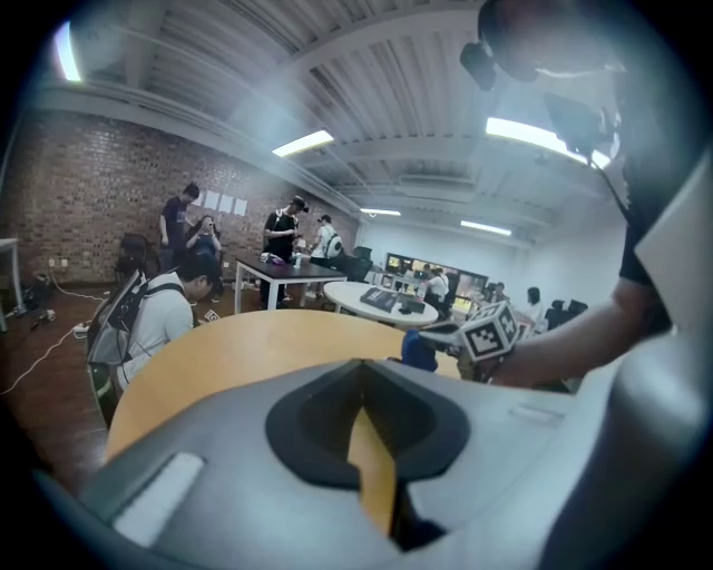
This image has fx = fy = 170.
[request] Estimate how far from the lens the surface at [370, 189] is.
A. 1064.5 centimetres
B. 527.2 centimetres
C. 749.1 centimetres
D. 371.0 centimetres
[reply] D. 371.0 centimetres
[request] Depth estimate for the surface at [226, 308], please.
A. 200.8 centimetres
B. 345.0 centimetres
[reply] A. 200.8 centimetres
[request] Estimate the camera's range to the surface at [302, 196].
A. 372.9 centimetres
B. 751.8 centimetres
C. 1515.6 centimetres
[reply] A. 372.9 centimetres
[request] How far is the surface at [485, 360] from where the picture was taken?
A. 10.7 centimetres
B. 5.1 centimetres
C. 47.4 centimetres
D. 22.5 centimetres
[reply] D. 22.5 centimetres
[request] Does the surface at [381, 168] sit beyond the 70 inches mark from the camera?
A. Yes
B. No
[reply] A. Yes
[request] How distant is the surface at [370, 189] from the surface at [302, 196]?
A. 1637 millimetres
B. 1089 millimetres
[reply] A. 1637 millimetres
